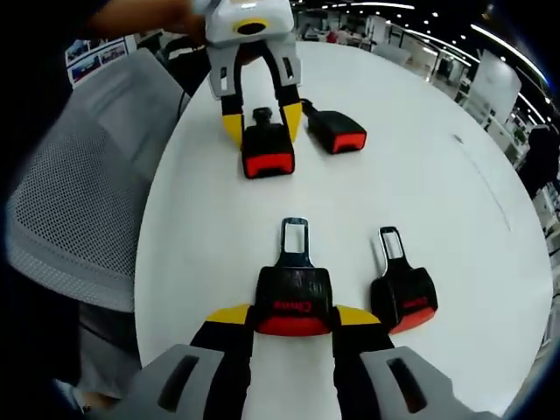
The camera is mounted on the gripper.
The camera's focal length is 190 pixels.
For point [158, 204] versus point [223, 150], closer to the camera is point [158, 204].
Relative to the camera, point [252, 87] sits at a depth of 33.3cm.
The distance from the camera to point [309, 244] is 15.7cm.
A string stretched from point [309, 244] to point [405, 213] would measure 11.5cm.
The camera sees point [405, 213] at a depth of 17.3cm.
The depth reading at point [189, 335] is 11.4cm.
